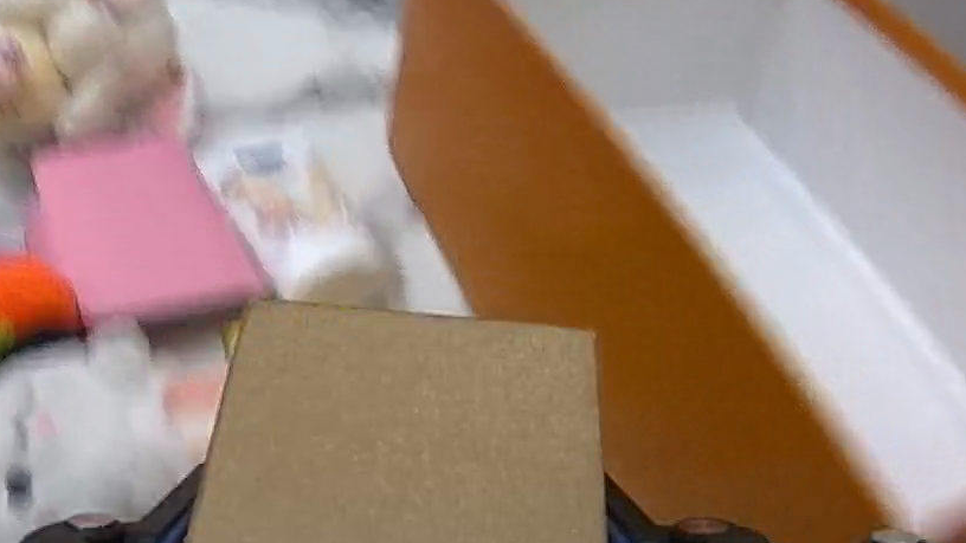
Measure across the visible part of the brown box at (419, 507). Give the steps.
True size ≈ 5.1 cm
Opposite edges: (194, 503), (605, 512)
Size in the image = √((605 - 194)² + (512 - 503)²) = 411 px
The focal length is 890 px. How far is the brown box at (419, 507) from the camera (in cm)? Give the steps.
Distance = focal length × true size / size in the image = 890 × 5.1 / 411 = 11.0 cm
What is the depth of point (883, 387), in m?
0.341
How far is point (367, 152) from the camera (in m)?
0.412
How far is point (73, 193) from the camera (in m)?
0.331
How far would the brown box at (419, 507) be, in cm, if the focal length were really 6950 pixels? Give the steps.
Distance = focal length × true size / size in the image = 6950 × 5.1 / 411 = 86.2 cm
